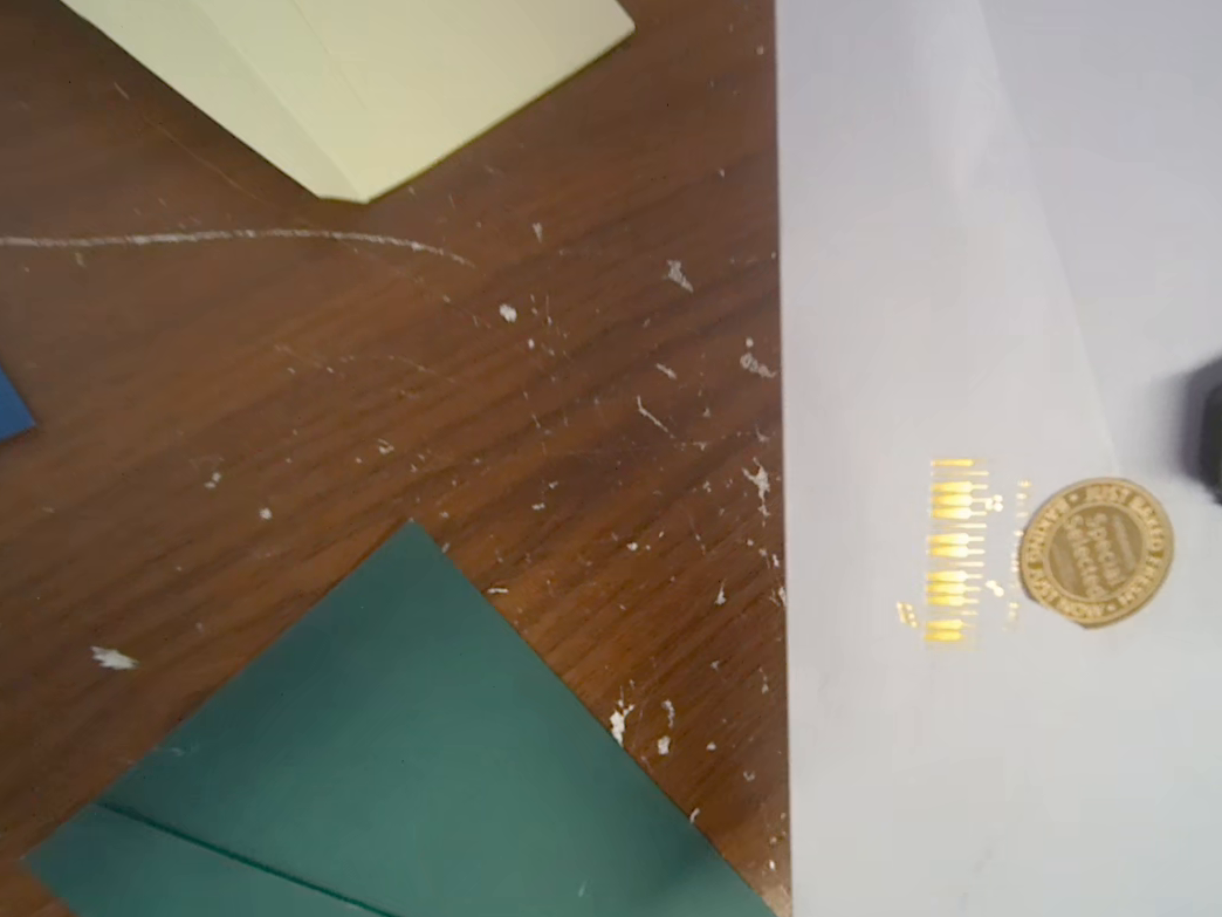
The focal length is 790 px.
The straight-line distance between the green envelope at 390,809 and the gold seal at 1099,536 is 17 centimetres.
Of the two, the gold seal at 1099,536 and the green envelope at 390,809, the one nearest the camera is the gold seal.
